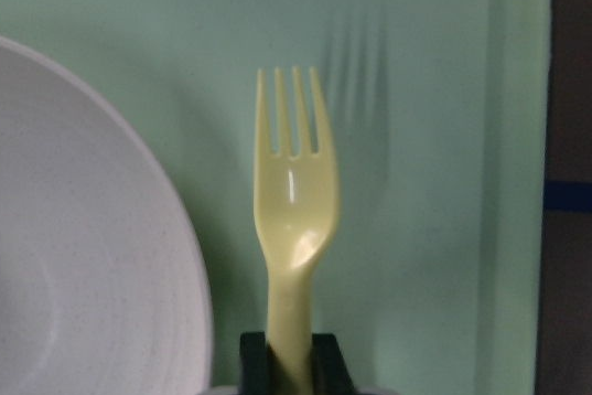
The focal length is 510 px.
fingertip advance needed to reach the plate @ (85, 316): 0.03 m
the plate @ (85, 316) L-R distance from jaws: Left: 0.07 m
